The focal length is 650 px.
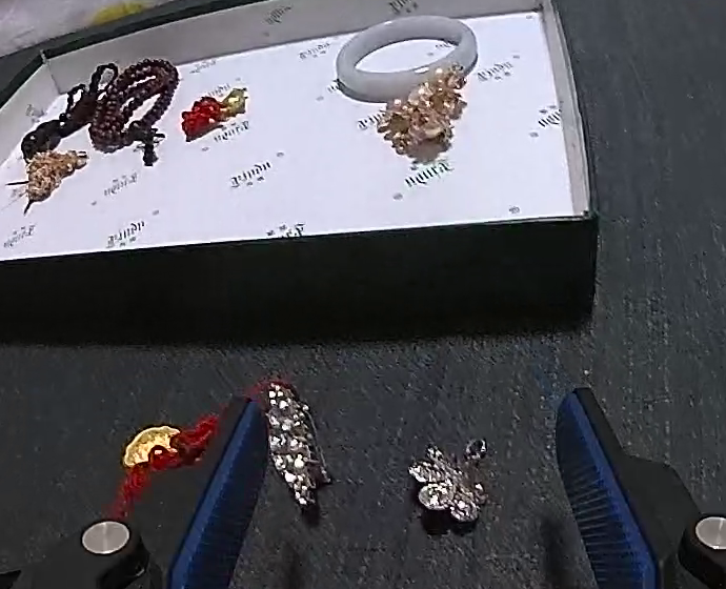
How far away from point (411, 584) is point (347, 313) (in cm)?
8.5

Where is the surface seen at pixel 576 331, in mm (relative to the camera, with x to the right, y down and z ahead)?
(60, 11, 176)

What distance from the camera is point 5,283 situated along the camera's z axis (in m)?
0.216

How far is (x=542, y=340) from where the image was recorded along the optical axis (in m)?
0.177

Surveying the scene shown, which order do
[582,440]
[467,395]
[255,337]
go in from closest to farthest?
[582,440] → [467,395] → [255,337]

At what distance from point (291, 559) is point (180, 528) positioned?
78mm

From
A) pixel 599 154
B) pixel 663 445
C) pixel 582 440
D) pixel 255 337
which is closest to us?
pixel 582 440

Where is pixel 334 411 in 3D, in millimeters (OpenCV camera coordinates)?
(-8, 33, 178)

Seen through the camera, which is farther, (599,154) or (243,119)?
(243,119)

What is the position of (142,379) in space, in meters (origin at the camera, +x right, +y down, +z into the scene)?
(-0.073, 0.028, 0.204)

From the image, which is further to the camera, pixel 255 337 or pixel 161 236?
pixel 161 236

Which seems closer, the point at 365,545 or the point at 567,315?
the point at 365,545

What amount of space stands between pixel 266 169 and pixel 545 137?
0.374ft

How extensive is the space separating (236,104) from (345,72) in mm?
57

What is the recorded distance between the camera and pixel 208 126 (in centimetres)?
30.2

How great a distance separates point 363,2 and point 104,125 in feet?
0.511

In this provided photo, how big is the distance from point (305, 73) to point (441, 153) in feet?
0.365

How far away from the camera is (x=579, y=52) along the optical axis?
280 mm

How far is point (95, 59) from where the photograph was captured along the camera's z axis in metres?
0.373

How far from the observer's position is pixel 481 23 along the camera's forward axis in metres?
0.310

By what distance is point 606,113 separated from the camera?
0.242 meters

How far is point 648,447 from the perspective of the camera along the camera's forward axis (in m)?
0.146

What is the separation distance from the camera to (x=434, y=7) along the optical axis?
0.318 meters
